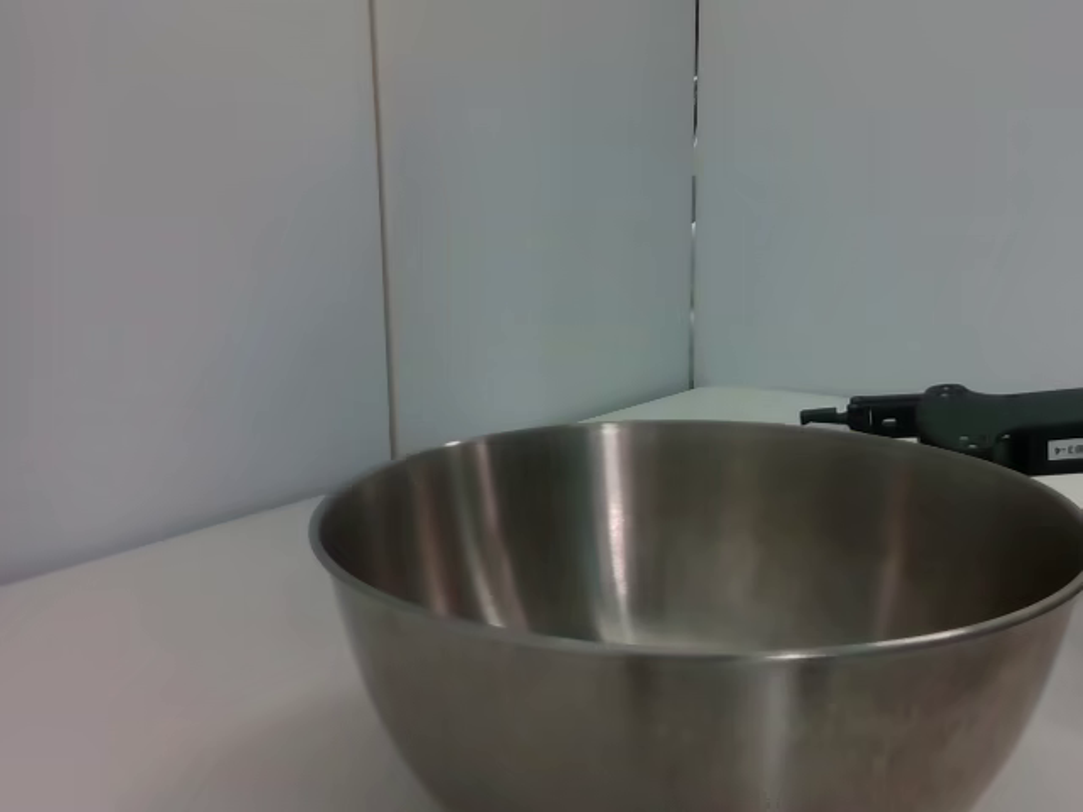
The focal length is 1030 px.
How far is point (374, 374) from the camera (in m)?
0.683
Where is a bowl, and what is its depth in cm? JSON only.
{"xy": [603, 616], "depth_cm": 39.5}
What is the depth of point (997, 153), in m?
0.793
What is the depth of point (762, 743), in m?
0.208
